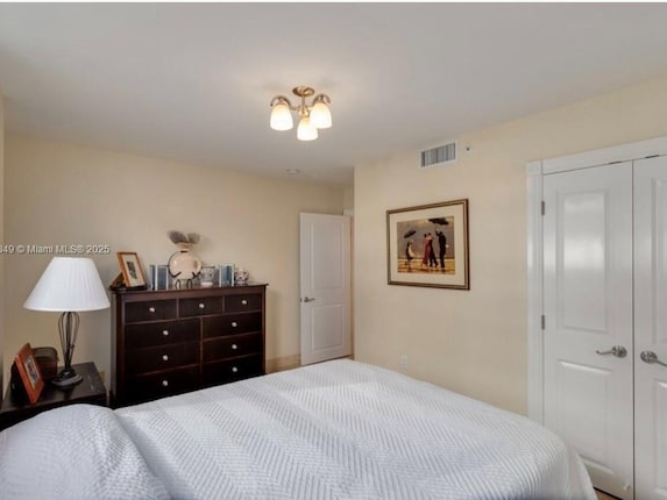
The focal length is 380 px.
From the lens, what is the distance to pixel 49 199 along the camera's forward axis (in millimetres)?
3227

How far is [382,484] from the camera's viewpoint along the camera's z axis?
1.18 m

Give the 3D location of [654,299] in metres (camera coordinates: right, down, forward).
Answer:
(1.76, 0.27, 2.08)

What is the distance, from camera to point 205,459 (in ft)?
4.30

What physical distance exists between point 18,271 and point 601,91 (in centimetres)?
438

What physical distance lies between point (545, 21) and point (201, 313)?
10.6 feet

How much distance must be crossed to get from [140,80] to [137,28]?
53cm

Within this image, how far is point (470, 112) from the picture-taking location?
2.56 metres

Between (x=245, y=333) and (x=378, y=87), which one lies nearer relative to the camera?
(x=378, y=87)

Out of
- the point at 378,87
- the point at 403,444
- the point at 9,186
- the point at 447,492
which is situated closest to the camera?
the point at 447,492

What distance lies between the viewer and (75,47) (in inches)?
68.8

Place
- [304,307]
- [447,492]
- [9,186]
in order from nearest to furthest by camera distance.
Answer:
[447,492]
[9,186]
[304,307]

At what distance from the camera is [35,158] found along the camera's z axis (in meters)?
3.15

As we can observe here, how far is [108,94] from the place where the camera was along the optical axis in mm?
2257

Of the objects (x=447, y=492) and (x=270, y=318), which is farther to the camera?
(x=270, y=318)

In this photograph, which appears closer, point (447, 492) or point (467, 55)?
point (447, 492)

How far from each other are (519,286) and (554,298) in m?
0.24

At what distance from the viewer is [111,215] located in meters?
3.51

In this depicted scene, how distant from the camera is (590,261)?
91.6 inches

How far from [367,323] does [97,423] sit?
2823 millimetres

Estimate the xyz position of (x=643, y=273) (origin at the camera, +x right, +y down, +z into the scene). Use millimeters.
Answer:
(1729, 133, 2118)

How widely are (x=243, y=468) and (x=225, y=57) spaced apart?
5.84 feet

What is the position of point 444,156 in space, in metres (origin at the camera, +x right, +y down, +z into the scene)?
(0.93, -0.79, 3.19)
